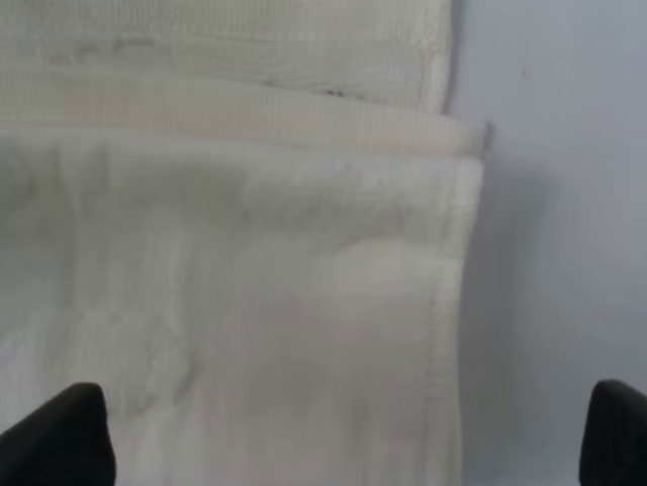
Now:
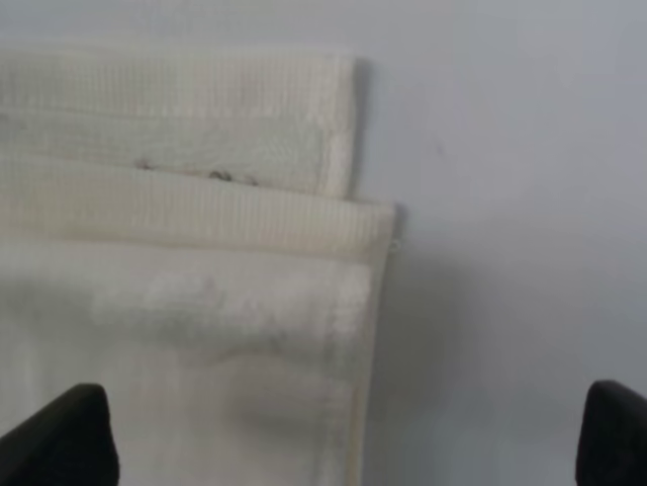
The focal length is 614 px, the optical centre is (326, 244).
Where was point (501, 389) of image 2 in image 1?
[579, 286]
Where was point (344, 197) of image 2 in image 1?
[442, 113]
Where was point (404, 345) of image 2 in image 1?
[493, 248]
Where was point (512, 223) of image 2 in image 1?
[587, 132]
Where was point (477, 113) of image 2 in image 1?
[557, 36]
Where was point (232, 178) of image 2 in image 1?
[346, 96]
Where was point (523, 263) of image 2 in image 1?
[597, 169]
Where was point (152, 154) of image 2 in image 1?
[278, 74]
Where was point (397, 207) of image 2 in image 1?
[487, 123]
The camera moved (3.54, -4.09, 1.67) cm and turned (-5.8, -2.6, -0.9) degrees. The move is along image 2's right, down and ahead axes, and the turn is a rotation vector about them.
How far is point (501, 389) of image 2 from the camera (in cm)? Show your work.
Same point in image 1: (579, 286)
Lens distortion: small
Corrected for the turn = (579, 286) rotated by (5.8, 2.6, 0.9) degrees = (611, 228)
Disparity in y = 228 - 389 = -161 px
Pixels from centre = 228 - 244 = -16 px
Depth = (focal length * move down - pixels from centre * move ahead) / disparity = (614 * (-4.09) - (-16) * 1.67) / (-161) = (-2511.26 - (-26.72)) / (-161) = -2484.54 / (-161) = 15.4 cm
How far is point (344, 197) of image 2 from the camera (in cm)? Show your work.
Same point in image 1: (442, 113)
Lens distortion: small
Corrected for the turn = (442, 113) rotated by (5.8, 2.6, 0.9) degrees = (477, 47)
Disparity in y = 47 - 197 = -150 px
Pixels from centre = 47 - 244 = -197 px
Depth = (focal length * move down - pixels from centre * move ahead) / disparity = (614 * (-4.09) - (-197) * 1.67) / (-150) = (-2511.26 - (-328.99)) / (-150) = -2182.27 / (-150) = 14.5 cm
